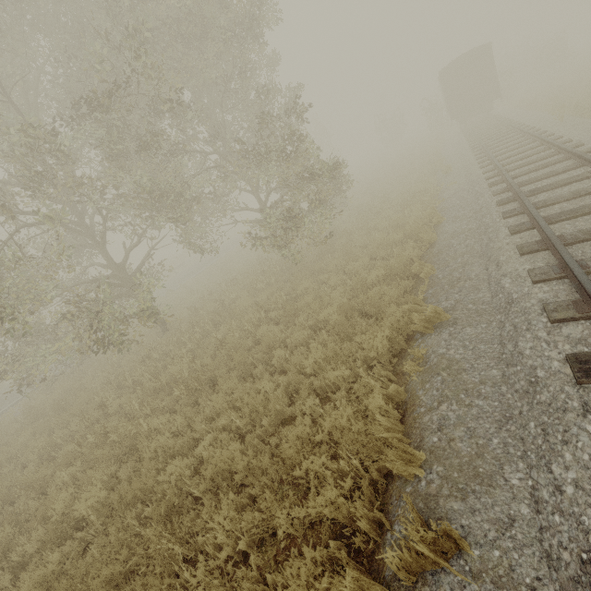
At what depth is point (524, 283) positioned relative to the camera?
464cm

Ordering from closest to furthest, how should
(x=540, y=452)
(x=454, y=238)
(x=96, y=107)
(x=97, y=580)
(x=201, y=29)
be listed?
1. (x=540, y=452)
2. (x=97, y=580)
3. (x=454, y=238)
4. (x=96, y=107)
5. (x=201, y=29)

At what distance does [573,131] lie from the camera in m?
10.7

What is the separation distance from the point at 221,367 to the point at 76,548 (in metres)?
4.10

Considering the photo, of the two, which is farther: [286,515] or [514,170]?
[514,170]

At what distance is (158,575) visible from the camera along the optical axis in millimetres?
3455

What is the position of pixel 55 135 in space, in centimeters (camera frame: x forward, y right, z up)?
(761, -617, 413)

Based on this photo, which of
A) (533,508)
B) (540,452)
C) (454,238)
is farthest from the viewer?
(454,238)

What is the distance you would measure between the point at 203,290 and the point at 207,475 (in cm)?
1399

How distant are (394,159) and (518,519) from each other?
34.9 metres

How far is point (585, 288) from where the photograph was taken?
12.1 ft

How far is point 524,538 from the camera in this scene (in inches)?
91.3

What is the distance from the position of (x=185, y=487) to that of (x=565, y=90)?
28652 mm

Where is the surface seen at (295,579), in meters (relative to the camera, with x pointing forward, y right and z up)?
(2.82, 0.00, -2.71)

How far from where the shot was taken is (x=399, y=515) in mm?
3023

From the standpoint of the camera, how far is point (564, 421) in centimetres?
276

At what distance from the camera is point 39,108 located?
450 inches

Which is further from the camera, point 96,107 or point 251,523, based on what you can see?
point 96,107

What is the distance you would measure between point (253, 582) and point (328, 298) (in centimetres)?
625

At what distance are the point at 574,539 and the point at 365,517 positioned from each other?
5.76 ft

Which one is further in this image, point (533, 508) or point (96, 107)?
point (96, 107)

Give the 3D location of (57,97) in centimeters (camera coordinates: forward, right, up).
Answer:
(1129, -908, 757)
